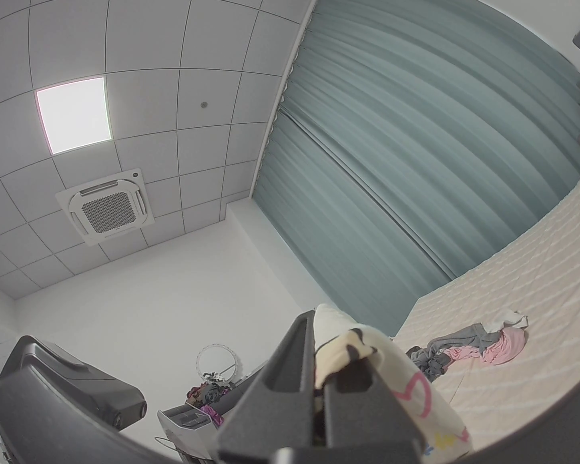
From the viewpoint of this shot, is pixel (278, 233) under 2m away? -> No
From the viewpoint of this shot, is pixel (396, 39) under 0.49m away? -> No
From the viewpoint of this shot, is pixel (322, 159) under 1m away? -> No
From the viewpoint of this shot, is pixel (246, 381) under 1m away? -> No
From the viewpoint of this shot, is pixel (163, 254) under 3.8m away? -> Yes
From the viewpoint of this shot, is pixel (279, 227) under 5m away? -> Yes
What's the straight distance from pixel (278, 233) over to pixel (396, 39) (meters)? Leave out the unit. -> 2.77
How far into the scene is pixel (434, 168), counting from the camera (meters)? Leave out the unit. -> 1.23
